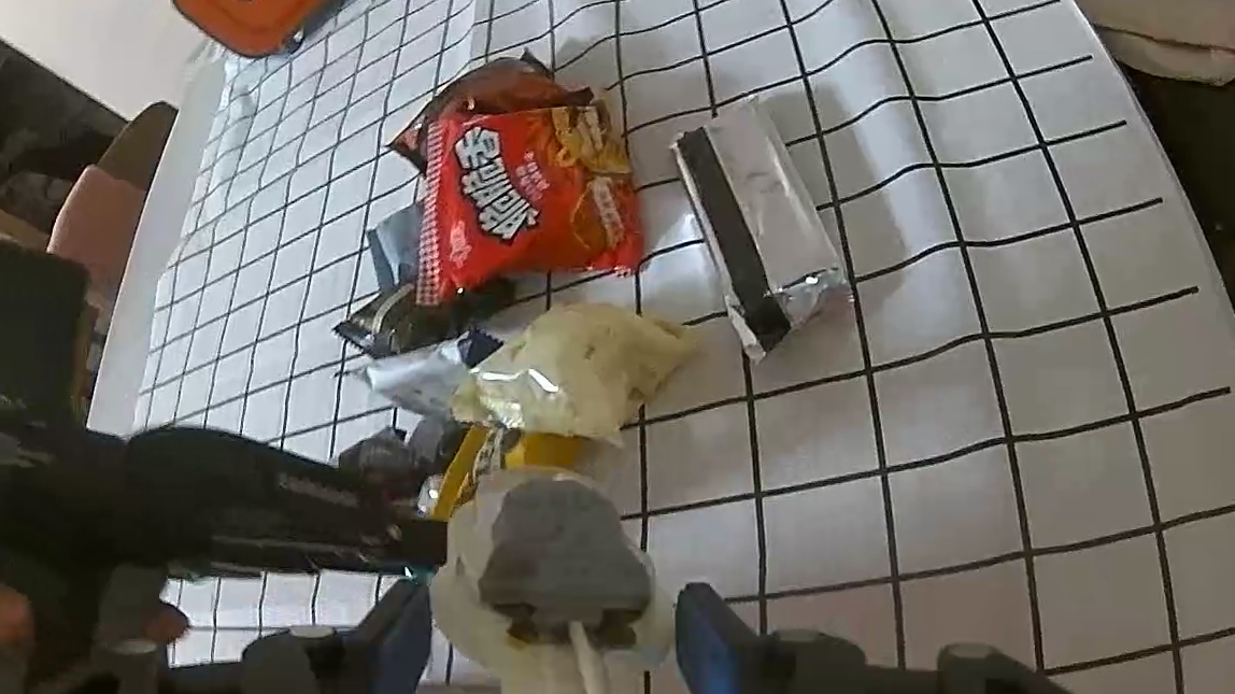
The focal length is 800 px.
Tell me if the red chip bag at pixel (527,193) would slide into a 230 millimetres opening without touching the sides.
Yes
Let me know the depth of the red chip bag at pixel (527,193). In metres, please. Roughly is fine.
Around 0.35 metres
